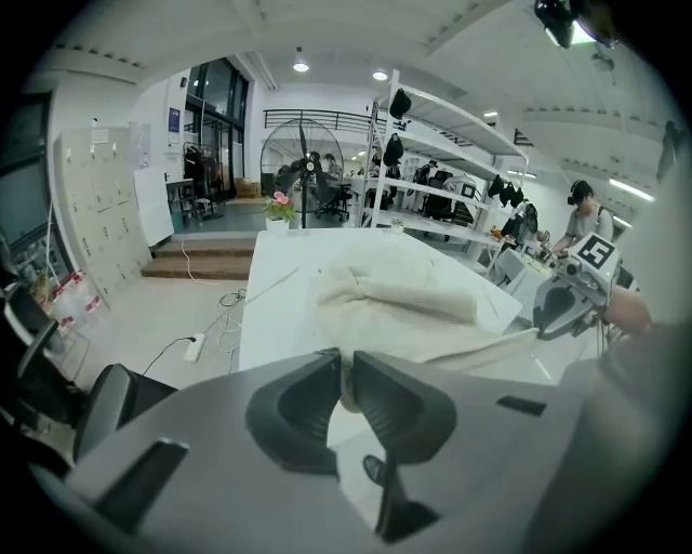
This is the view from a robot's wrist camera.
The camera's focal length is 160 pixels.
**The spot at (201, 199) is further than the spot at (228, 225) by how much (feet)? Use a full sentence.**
With the spot at (228, 225) set to zero depth, the spot at (201, 199) sits at 1.6 feet.

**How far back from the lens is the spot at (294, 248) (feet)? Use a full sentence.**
The range from the camera to the spot at (294, 248) is 1.7 feet.

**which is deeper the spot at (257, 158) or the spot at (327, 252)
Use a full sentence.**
Of the two, the spot at (257, 158) and the spot at (327, 252), the farther is the spot at (257, 158).

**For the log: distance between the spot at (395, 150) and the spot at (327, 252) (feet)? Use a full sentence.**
distance from the spot at (395, 150) to the spot at (327, 252) is roughly 3.8 feet

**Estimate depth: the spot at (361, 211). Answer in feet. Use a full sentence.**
The spot at (361, 211) is at a depth of 6.3 feet.

